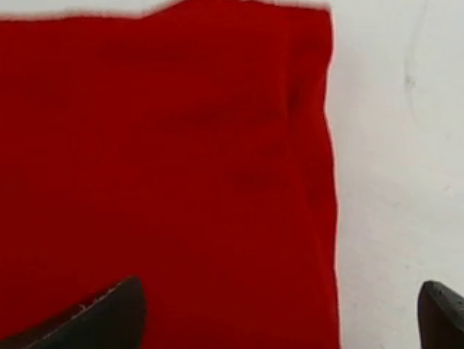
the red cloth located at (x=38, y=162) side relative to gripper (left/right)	left
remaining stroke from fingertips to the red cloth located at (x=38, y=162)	2.6 in
